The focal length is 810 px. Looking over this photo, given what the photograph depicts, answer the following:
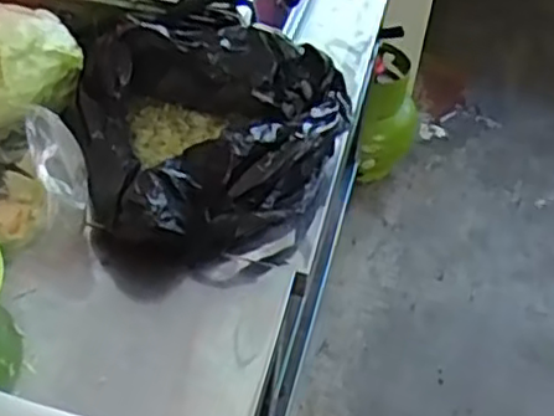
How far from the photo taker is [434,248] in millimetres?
1810

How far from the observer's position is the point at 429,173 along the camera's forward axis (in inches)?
76.60

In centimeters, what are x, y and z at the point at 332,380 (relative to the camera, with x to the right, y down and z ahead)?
(10.5, 32.5, 155.5)

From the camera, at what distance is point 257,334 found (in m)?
0.70

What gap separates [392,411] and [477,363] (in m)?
0.21

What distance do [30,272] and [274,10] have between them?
419mm

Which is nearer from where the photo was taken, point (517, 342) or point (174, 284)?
point (174, 284)

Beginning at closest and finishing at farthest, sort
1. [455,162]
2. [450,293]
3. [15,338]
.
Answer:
[15,338] < [450,293] < [455,162]

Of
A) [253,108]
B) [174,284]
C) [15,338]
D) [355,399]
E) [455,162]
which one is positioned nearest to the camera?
[15,338]

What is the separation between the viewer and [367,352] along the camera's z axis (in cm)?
161.9

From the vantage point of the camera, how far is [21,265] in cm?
72.5

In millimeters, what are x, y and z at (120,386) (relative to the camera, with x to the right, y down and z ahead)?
(-124, 141, 651)

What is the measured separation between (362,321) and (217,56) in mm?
986

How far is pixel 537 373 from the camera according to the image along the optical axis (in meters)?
1.60

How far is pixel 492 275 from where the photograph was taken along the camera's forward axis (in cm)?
175.9

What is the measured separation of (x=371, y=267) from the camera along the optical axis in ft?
5.80

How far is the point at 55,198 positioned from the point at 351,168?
1.09 meters

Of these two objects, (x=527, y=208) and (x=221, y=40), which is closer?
(x=221, y=40)

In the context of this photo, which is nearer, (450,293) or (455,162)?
(450,293)

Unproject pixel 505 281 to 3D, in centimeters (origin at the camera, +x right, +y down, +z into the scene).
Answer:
(48.7, 15.6, 175.4)

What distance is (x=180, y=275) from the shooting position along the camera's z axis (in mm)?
743

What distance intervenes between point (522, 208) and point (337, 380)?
646 mm

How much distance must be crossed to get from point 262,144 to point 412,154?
1.23 m
